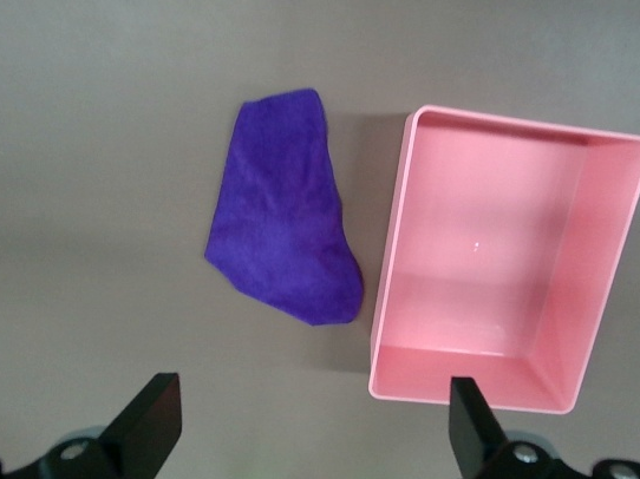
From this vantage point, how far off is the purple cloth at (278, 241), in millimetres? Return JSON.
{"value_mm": 550}
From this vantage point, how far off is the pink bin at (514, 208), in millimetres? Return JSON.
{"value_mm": 552}
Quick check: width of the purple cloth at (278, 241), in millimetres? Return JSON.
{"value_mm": 159}
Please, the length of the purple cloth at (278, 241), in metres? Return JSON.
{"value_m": 0.267}
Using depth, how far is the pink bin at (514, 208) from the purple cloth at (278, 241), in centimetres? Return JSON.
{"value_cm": 28.8}
